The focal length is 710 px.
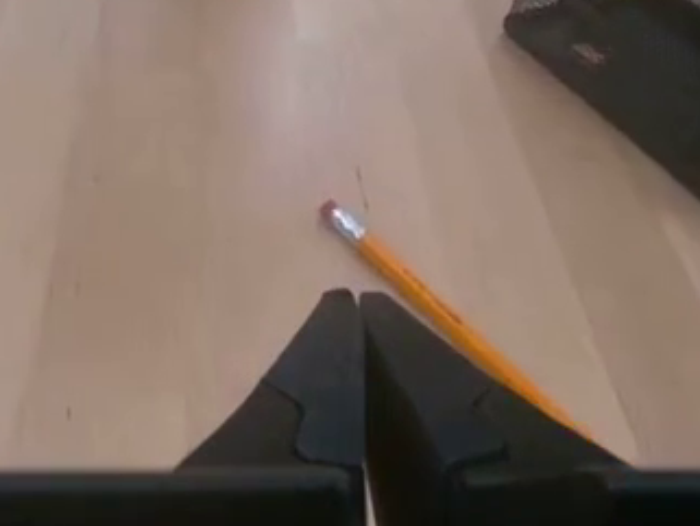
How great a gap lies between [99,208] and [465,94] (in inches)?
6.86

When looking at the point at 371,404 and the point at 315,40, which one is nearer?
the point at 371,404

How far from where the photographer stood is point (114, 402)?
0.686 feet

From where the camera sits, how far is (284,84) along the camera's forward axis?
1.028 feet

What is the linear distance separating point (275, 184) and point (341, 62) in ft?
0.290

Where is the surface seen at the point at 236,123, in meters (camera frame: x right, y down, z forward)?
(-0.048, -0.058, 0.292)

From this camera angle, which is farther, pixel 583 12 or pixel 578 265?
pixel 583 12

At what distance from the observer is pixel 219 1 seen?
0.345 meters

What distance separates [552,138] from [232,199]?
0.485ft

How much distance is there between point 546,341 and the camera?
0.251 m

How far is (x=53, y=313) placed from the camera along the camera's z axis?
0.223 metres

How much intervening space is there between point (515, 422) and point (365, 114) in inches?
10.01

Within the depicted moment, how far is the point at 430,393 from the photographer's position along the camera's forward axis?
0.241ft

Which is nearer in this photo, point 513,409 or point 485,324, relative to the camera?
point 513,409

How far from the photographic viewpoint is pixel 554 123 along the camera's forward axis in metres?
0.328

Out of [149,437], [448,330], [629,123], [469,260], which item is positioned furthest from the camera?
[629,123]

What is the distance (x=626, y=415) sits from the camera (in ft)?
0.781

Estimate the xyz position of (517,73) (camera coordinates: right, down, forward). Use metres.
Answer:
(0.081, -0.092, 0.347)

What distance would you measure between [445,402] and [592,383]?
188mm

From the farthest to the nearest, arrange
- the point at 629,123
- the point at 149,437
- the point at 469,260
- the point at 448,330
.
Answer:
the point at 629,123 → the point at 469,260 → the point at 448,330 → the point at 149,437

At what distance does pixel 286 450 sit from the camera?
6.2cm

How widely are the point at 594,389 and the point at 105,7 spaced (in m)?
0.270

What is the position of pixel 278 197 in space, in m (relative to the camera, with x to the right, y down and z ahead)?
(-0.028, -0.025, 0.271)
